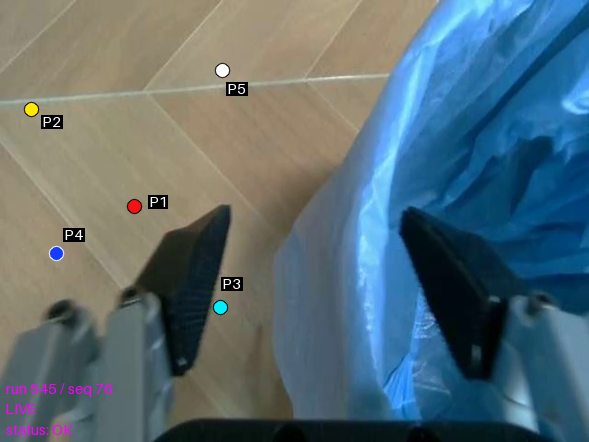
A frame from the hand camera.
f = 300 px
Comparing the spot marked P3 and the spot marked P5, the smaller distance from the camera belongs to the spot marked P3.
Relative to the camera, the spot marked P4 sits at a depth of 30.6 centimetres.
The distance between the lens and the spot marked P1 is 32.3 centimetres.
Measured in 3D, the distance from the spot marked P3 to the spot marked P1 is 12.8 centimetres.
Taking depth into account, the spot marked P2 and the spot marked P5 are 22.0 centimetres apart.
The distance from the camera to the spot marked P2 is 33.7 centimetres.
